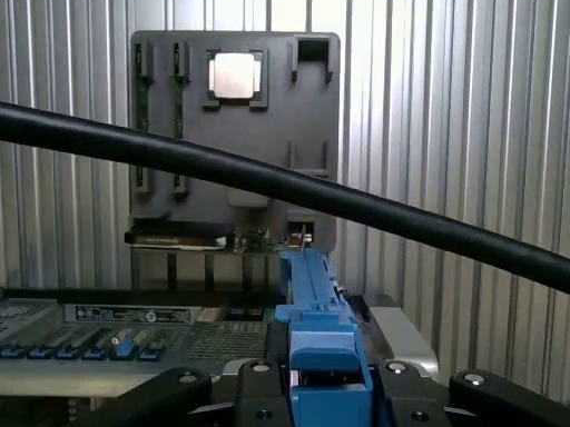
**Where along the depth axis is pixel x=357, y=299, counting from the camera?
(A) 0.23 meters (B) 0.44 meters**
(B) 0.44 meters

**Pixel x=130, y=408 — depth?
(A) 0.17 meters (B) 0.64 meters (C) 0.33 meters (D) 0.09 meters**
(D) 0.09 meters

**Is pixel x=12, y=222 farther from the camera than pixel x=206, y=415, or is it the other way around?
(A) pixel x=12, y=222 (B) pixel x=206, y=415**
(A) pixel x=12, y=222

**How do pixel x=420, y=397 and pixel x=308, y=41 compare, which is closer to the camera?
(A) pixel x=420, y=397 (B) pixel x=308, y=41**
(A) pixel x=420, y=397

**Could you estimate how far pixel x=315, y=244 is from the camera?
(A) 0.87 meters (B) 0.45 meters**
(B) 0.45 meters

